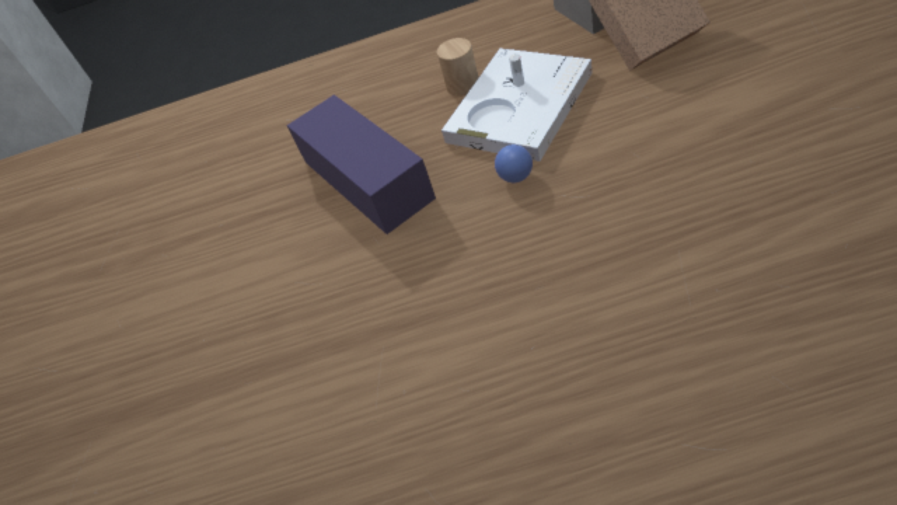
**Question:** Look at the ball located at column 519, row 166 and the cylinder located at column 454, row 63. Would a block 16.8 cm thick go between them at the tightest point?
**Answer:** no

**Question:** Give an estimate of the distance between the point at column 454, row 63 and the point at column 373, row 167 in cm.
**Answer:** 14.1 cm

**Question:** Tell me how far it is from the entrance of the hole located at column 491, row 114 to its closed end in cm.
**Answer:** 0.7 cm

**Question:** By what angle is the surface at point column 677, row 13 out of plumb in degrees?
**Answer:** 49 deg

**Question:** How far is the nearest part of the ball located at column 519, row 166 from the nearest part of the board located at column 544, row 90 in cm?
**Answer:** 0.7 cm

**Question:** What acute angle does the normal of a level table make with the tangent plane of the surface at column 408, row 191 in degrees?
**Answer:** 0 deg

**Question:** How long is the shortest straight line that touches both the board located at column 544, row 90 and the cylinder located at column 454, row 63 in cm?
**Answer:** 0.6 cm

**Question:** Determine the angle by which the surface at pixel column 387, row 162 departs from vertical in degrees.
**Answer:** 90 deg

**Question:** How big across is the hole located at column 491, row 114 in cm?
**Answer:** 4.1 cm

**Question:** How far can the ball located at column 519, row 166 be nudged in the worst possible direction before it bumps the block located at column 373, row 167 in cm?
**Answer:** 5.1 cm

